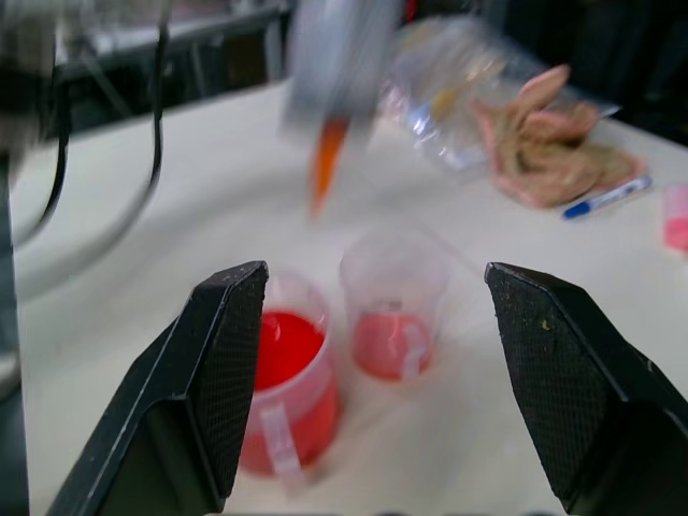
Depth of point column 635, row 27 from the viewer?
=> 93.7 cm
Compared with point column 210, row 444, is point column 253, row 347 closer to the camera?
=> no
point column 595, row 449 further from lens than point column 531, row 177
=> no
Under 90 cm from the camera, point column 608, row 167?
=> yes
